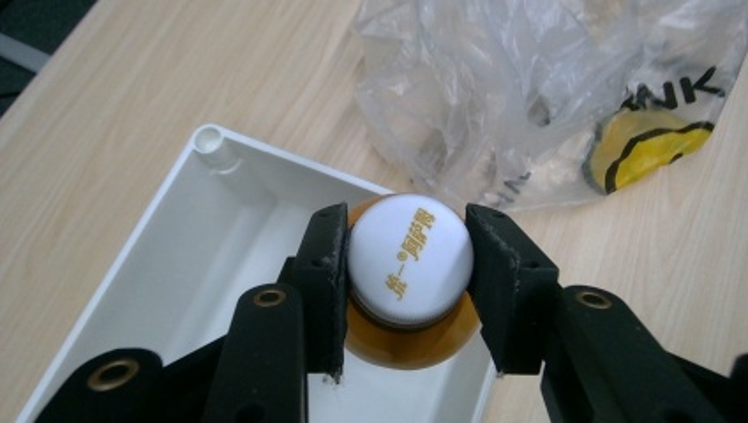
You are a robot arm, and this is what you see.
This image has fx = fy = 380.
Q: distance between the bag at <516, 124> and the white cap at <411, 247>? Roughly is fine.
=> I'd say 16 centimetres.
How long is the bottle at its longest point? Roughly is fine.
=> It measures roughly 5 centimetres.
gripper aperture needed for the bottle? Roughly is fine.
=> Just about 3 centimetres.
